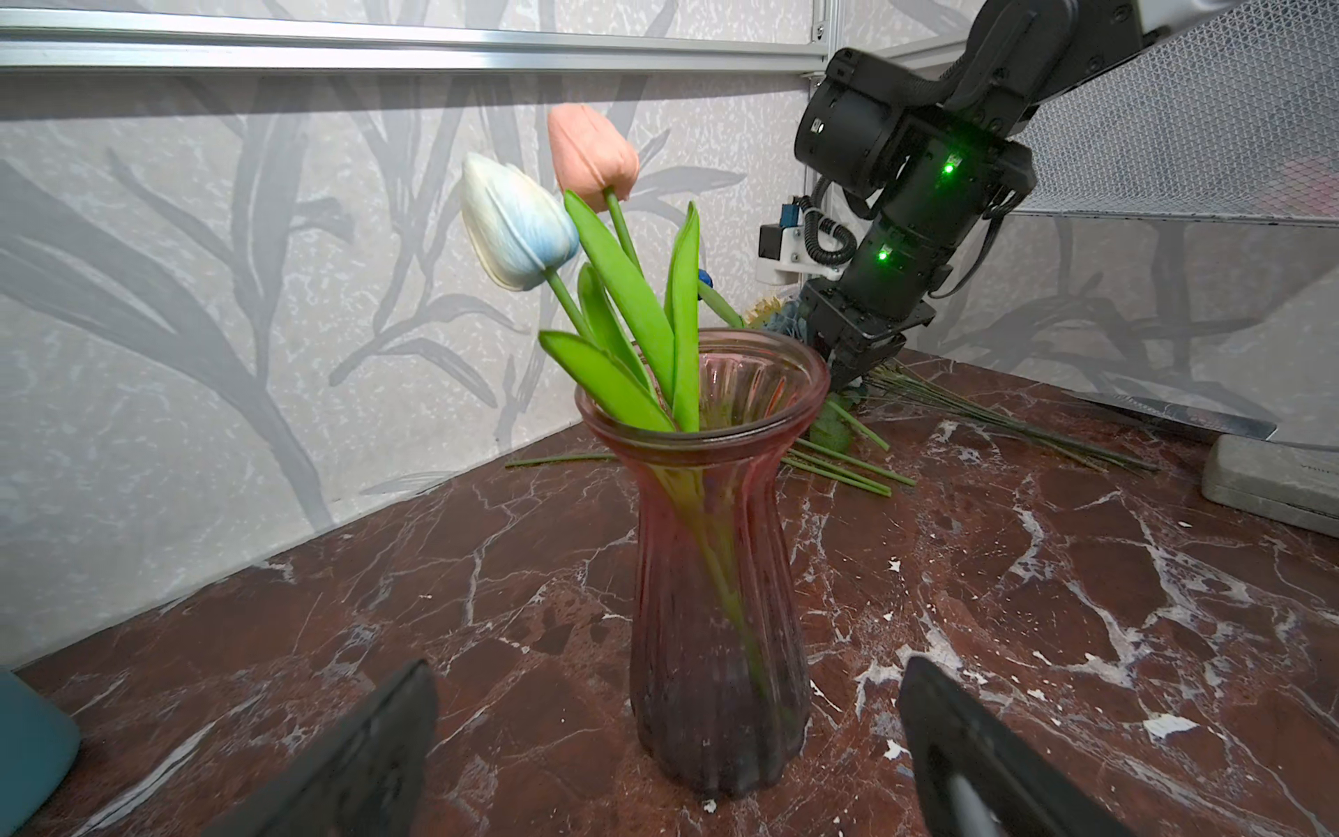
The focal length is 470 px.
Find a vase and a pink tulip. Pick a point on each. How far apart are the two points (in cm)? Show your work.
Vase: at (718, 672), depth ~ 21.6 cm
Pink tulip: at (597, 164), depth ~ 18.4 cm
Gap across the image ~ 20.9 cm
Depth gap = 21.6 - 18.4 = 3.2 cm
Distance = sqrt(gap across the image**2 + depth gap**2) = sqrt(20.9**2 + 3.2**2) = 21.1 cm
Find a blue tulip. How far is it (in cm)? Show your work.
Pixel: (518, 224)
Edges: (470, 240), (546, 192)
Apparent size = sqrt((546 - 470)**2 + (240 - 192)**2) = 90 px
True size ~ 3.1 cm
Distance from the camera = focal length * true size / apparent size = 470 * 3.1 / 90 = 16.2 cm
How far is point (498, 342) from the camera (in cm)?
57.5
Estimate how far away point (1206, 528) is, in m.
0.380
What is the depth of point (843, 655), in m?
0.317
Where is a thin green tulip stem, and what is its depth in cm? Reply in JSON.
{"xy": [625, 242], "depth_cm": 20.0}
